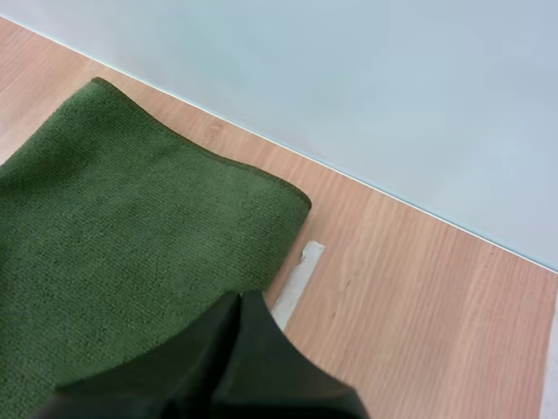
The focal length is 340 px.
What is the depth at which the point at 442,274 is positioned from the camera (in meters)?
0.22

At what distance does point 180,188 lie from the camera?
0.23 metres

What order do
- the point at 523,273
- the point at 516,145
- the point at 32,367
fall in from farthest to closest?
1. the point at 523,273
2. the point at 32,367
3. the point at 516,145

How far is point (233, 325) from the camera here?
93 mm

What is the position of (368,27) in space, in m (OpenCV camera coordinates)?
(0.037, -0.080, 0.145)

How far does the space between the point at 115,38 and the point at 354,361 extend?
278 millimetres

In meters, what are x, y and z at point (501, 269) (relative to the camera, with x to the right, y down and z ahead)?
(0.148, 0.039, 0.227)

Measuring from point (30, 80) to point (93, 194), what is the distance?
0.14 meters

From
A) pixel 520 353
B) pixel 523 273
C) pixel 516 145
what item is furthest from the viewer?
pixel 523 273

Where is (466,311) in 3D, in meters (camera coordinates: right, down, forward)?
(0.118, 0.063, 0.215)

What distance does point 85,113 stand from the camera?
22.7 cm

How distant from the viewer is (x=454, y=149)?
0.18 metres

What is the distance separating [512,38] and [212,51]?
0.16 meters

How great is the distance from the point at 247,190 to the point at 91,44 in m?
0.19

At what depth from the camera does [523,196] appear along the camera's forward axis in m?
0.19

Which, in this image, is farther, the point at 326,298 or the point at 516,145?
the point at 326,298

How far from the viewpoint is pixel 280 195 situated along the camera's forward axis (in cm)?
21.5

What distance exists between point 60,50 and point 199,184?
18.9cm

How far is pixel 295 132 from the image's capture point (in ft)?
0.79

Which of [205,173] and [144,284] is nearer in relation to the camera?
[144,284]

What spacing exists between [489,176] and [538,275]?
9.5cm

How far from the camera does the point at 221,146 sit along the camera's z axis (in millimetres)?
258

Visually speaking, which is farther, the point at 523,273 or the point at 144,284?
the point at 523,273
